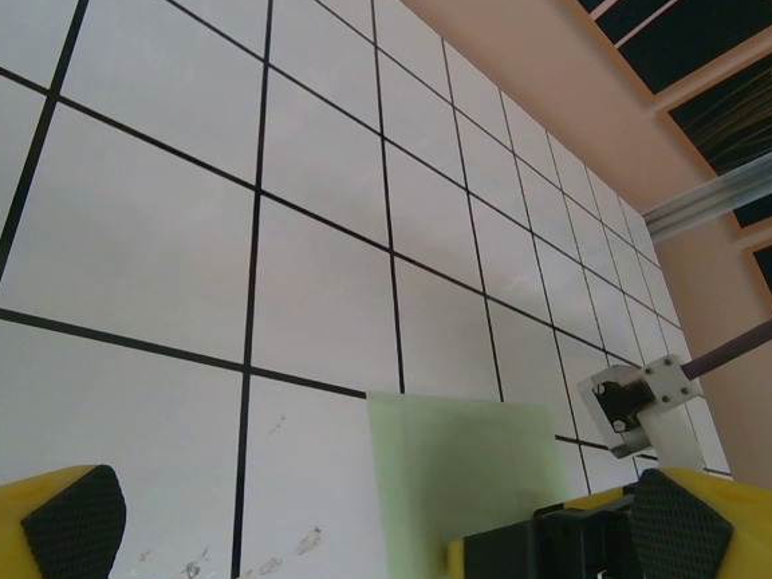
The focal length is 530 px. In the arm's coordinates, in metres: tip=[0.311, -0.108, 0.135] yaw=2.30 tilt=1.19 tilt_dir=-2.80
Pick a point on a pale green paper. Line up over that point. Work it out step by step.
Pale green paper: pixel (467, 468)
Spot straight below the gripper: (109, 554)
Error right in the image ≈ 0.193 m
Error up in the image ≈ 0.063 m
Image right, in the arm's axes = (cos(yaw), sin(yaw)) = (cos(2.30), sin(2.30)) = (-0.666, 0.746)
Image up, in the arm's axes = (-sin(yaw), cos(yaw)) = (-0.746, -0.666)
Move = error right × image right + error up × image up = 0.193 × (-0.666, 0.746) + 0.063 × (-0.746, -0.666) = (-0.176, 0.102) m
Target = tip + move = (0.311, -0.108) + (-0.176, 0.102) = (0.135, -0.006) m
Distance to move = √((-0.176)² + 0.102²) = 0.203 m
Lined up before moving (within 0.02 m)? 0.203 ≥ 0.02, so no
